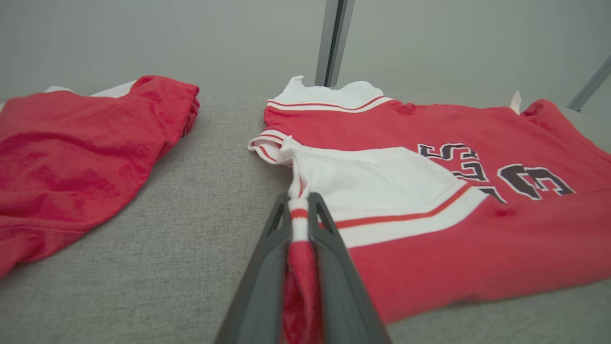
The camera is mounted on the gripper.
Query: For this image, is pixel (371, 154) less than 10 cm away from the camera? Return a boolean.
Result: False
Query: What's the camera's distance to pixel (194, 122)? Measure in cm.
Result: 21.0
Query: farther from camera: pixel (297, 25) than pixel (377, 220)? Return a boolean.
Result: True
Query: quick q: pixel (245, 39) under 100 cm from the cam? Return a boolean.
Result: True
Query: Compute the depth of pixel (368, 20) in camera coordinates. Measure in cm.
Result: 56.9
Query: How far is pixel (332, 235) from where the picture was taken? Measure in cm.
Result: 8.0
